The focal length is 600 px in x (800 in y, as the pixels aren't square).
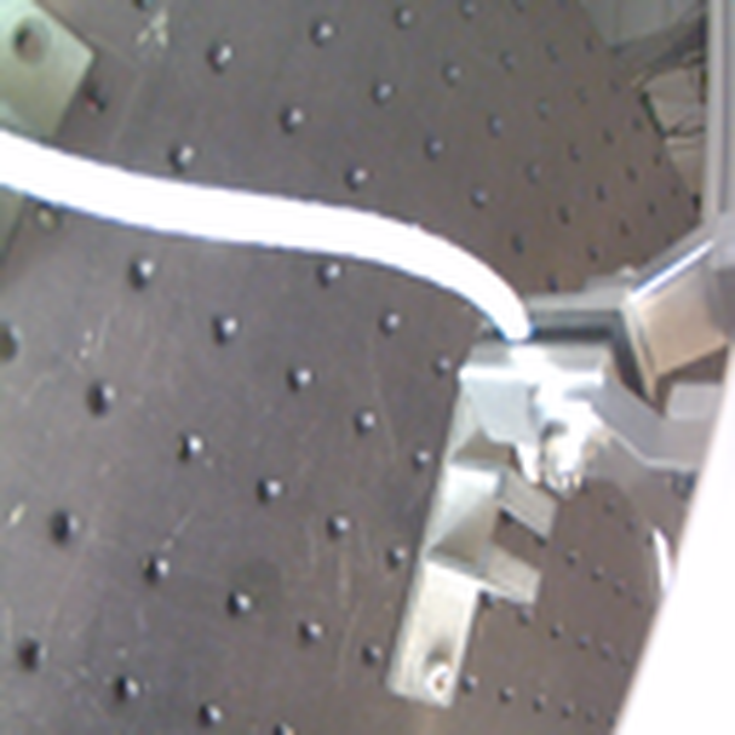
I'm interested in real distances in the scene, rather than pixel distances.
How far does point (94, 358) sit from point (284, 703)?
0.299 feet

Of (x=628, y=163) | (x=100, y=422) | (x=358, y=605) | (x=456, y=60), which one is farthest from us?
(x=628, y=163)

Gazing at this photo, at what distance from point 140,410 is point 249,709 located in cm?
7.1

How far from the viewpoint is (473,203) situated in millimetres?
218

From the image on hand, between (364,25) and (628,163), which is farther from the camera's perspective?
(628,163)

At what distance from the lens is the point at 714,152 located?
0.543 meters

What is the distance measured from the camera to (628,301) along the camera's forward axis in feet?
0.392

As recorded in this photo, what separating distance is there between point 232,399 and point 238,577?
36mm

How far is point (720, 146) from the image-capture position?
0.540 metres

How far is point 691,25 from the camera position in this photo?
2.483 ft

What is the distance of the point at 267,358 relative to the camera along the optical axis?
0.163 meters

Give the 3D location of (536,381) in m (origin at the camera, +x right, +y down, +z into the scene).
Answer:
(0.036, 0.002, 0.120)

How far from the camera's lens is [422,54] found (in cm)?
19.9

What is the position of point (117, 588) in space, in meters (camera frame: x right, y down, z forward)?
(-0.060, 0.041, 0.137)

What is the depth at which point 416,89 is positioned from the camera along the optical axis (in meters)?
0.197

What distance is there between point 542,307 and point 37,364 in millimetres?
116

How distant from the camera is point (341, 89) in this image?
0.178 m

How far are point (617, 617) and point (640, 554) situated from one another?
3.1cm

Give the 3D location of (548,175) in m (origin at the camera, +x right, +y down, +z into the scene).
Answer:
(0.079, -0.061, 0.243)

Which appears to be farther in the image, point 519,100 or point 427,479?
point 519,100

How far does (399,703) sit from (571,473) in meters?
0.109

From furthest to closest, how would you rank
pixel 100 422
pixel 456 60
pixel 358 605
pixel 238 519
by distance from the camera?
pixel 456 60
pixel 358 605
pixel 238 519
pixel 100 422

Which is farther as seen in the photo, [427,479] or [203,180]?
[427,479]
